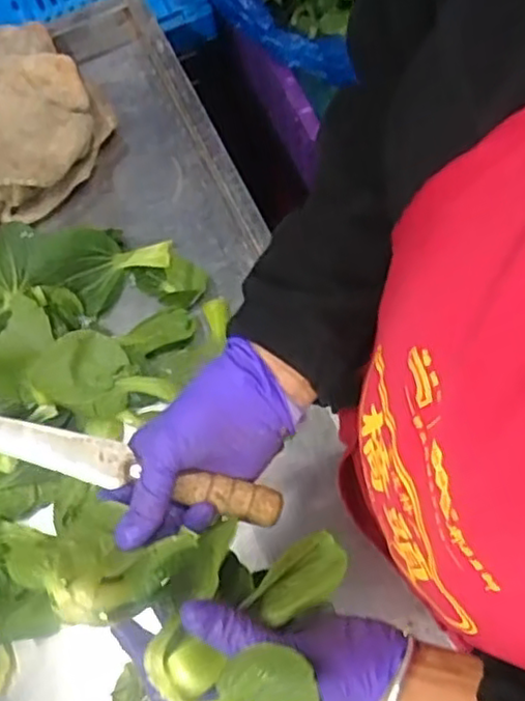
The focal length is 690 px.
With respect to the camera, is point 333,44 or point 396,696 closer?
point 396,696

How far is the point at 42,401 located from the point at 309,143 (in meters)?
0.389

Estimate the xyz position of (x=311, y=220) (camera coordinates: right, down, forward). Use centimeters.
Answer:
(3.0, -7.3, 42.1)

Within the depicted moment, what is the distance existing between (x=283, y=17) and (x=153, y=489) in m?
0.845

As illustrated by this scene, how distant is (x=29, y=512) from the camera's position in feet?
2.036

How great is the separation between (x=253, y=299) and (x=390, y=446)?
0.134 meters

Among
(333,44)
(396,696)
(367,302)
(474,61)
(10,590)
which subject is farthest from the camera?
(333,44)

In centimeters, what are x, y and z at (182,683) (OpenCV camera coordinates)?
(-4.4, 18.5, 36.4)

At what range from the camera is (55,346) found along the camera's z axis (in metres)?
0.621

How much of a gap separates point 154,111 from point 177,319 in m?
0.230

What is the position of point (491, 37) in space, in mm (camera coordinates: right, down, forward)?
(80, -105, 249)

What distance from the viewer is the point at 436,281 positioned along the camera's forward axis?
29.5 cm

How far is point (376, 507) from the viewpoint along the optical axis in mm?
415

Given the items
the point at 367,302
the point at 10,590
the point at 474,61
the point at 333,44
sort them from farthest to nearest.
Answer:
the point at 333,44
the point at 10,590
the point at 367,302
the point at 474,61

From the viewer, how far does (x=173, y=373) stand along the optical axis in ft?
2.138

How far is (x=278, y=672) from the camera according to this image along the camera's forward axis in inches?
13.56

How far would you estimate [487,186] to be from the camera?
256 millimetres

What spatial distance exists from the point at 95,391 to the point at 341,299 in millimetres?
296

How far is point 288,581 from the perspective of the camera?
398mm

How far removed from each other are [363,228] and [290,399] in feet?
0.350

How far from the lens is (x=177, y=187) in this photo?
28.49 inches

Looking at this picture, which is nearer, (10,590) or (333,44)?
(10,590)
